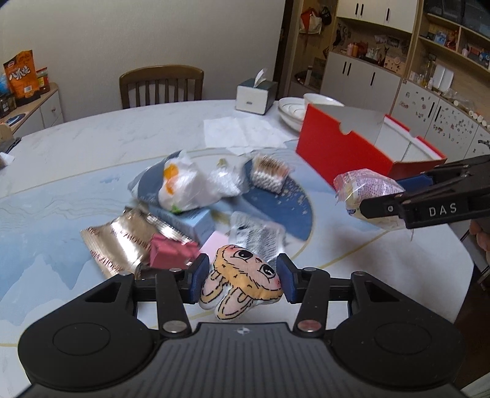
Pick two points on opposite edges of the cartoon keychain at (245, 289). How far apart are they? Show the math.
True size ≈ 4.3 cm
Edge pixels: (208, 274), (276, 302)
Apparent size = √((276 - 208)² + (302 - 274)²) = 74 px
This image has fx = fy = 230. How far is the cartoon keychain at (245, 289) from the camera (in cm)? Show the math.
Depth = focal length · true size / apparent size = 230 · 4.3 / 74 = 13.4 cm
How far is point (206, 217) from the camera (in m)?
0.251
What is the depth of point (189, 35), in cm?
94.6
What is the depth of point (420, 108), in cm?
137.4
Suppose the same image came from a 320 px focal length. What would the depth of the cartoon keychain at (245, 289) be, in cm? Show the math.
Depth = focal length · true size / apparent size = 320 · 4.3 / 74 = 18.6 cm
